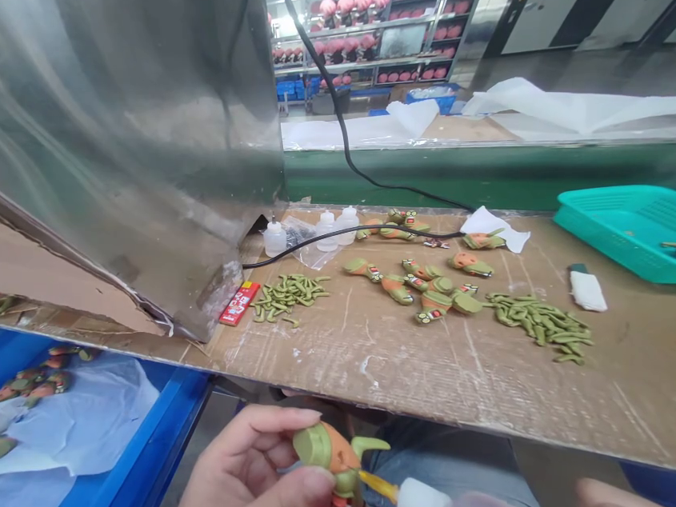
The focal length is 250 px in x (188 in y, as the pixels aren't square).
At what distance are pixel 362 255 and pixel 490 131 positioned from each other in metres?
0.82

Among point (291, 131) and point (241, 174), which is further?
point (291, 131)

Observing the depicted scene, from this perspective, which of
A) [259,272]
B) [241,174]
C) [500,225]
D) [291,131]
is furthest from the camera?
[291,131]

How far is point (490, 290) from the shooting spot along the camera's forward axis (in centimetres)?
39.4

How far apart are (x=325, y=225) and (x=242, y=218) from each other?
0.421 feet

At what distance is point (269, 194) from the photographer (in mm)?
407

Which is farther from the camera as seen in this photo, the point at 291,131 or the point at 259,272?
the point at 291,131

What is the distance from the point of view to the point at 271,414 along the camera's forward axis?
0.14 m

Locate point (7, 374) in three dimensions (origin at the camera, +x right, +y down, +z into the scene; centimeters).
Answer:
(-66.7, 33.2, 35.5)

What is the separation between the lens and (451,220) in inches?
20.30

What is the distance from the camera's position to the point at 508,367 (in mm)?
313

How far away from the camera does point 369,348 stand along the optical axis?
308 millimetres

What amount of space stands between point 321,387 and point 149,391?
356 mm

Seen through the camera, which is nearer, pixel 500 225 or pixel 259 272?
pixel 259 272

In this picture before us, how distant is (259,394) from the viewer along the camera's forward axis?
2.679 ft

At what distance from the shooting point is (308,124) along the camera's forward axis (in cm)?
97.8

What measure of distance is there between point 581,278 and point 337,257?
0.32m

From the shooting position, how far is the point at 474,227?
475 millimetres

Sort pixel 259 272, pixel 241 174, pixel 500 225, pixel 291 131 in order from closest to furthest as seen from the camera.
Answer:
pixel 241 174, pixel 259 272, pixel 500 225, pixel 291 131

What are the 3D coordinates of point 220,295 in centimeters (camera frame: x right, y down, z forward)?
(-14.9, 7.2, 29.2)

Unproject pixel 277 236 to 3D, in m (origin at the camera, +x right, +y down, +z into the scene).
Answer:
(-0.093, -0.034, 0.375)

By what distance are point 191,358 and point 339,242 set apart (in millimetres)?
309

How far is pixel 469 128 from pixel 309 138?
51.4 cm
